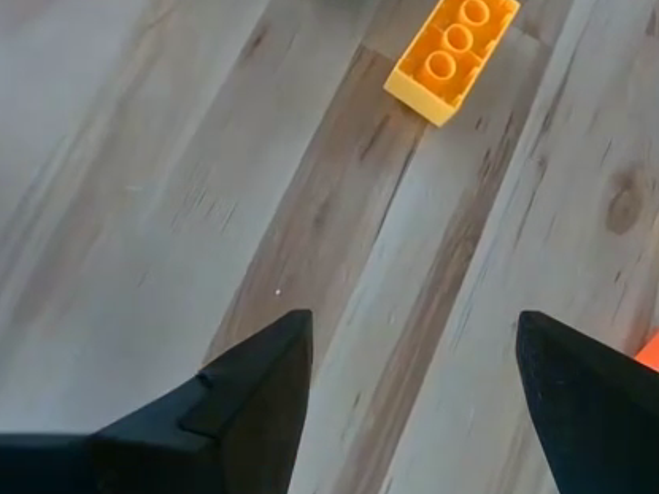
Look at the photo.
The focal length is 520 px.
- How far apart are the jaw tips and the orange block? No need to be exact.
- Roughly 17 cm
